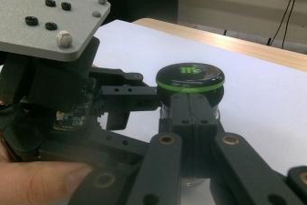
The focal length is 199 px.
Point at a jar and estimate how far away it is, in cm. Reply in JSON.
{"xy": [190, 79], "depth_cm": 11.2}
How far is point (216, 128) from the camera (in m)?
0.077
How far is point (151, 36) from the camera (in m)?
0.442
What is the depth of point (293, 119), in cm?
23.1
